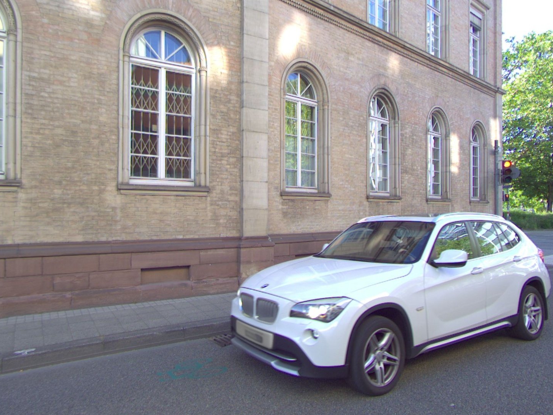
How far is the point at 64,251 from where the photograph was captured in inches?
207

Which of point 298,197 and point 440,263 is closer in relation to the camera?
point 440,263

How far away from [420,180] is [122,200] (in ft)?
29.9

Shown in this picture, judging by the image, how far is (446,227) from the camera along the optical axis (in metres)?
4.33

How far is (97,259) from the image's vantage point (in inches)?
216

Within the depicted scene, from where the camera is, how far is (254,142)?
276 inches

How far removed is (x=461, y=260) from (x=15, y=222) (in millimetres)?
5642

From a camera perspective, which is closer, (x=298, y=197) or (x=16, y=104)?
(x=16, y=104)

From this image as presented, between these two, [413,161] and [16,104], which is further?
[413,161]

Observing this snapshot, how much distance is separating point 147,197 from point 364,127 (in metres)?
6.07

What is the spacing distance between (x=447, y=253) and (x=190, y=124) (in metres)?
4.54

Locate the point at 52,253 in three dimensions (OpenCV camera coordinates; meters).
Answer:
(-3.23, 0.63, 5.17)

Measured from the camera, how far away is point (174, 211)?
20.6ft

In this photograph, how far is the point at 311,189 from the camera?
887 centimetres

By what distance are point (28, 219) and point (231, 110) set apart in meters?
3.75

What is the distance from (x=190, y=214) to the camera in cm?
644

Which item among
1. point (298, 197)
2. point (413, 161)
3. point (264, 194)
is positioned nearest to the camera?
point (264, 194)

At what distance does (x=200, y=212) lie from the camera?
21.3ft

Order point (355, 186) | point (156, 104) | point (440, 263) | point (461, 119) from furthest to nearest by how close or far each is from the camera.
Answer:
point (461, 119) → point (355, 186) → point (156, 104) → point (440, 263)

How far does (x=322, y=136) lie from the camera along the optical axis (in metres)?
8.84

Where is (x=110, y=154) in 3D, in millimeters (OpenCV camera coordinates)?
(-2607, -800, 5704)

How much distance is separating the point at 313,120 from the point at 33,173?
5.96 metres

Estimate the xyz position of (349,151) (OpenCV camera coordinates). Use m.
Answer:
(1.79, -1.34, 9.51)
